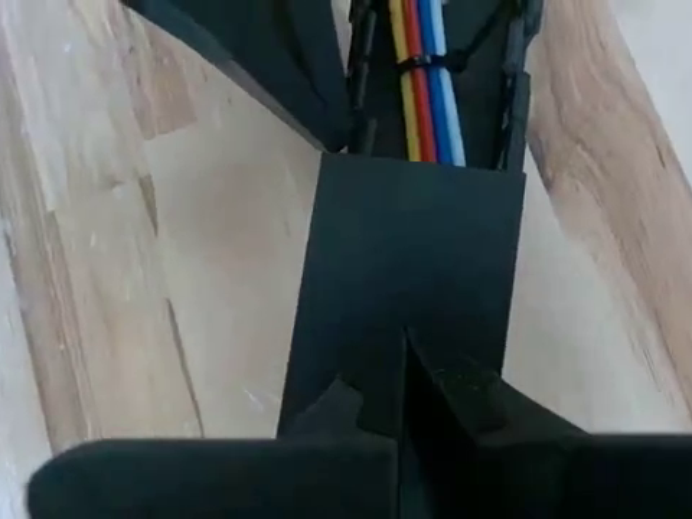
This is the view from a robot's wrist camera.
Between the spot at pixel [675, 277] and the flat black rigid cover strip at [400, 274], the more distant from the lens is the spot at pixel [675, 277].
